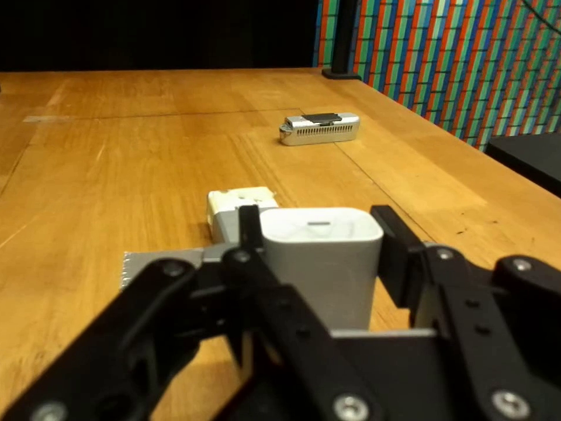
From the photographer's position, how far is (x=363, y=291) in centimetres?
16.0

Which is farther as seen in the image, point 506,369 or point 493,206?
point 493,206

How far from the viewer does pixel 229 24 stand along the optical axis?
0.700 meters

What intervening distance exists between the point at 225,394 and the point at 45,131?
0.373 meters

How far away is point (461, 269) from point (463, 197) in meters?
0.273

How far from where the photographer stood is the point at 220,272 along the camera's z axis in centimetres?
12.3

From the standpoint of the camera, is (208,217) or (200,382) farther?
(208,217)

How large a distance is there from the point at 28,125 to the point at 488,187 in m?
0.467

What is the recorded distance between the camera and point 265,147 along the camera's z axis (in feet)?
1.437

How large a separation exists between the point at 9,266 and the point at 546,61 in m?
1.223

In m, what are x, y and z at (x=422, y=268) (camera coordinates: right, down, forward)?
(0.040, 0.016, 0.123)

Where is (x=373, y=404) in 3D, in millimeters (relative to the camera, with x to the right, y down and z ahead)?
(15, 32, 71)

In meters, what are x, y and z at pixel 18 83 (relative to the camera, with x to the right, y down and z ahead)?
(-0.369, -0.180, 0.583)

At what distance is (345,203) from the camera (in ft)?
1.142

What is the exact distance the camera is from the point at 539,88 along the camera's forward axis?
111.4cm

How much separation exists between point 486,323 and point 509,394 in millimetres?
23

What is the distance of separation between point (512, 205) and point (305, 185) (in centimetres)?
16.8

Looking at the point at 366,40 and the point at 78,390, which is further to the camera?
the point at 366,40

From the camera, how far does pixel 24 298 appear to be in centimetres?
22.9

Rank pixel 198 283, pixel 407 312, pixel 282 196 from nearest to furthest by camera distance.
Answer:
1. pixel 198 283
2. pixel 407 312
3. pixel 282 196

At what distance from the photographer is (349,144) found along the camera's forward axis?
46.1cm

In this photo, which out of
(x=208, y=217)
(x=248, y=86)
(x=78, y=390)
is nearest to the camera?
(x=78, y=390)

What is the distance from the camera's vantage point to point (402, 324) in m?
0.237
